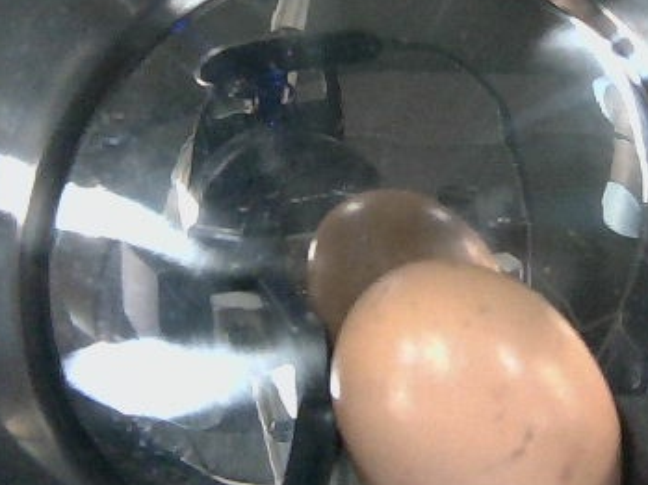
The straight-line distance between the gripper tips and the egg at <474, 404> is 5.0 cm.
